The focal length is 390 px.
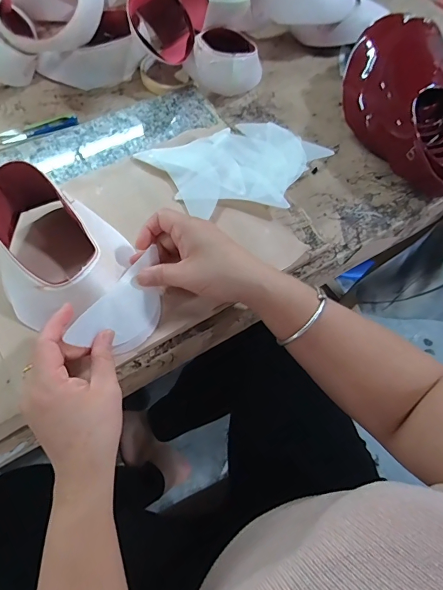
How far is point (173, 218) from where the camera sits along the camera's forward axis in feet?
1.167

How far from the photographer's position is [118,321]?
1.169ft

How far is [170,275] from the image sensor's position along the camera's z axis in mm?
355

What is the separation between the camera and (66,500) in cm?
29.6

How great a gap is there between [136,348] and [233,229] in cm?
16.8

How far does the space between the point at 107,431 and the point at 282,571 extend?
15.1 cm

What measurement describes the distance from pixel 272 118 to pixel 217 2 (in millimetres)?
165

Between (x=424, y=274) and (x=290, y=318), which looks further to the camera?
(x=424, y=274)

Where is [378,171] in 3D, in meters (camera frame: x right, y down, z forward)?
(0.202, -0.161, 0.505)

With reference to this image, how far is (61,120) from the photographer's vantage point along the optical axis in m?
0.494

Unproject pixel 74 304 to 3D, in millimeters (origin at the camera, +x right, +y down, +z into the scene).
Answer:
(-127, 7, 335)

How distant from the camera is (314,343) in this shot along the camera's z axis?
0.367 metres

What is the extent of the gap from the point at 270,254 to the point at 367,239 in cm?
12.4

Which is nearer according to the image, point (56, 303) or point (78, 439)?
point (78, 439)

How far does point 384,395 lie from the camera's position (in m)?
0.351

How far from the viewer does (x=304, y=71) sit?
0.571 metres

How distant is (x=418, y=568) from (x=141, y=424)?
2.111ft

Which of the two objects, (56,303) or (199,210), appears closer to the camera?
(56,303)

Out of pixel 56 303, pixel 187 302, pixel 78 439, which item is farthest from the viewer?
pixel 187 302

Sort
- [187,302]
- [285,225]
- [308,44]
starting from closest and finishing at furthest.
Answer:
[187,302], [285,225], [308,44]

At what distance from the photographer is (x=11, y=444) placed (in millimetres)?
361

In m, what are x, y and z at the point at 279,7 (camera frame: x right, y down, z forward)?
(0.082, -0.407, 0.529)

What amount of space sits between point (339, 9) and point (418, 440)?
0.568 metres
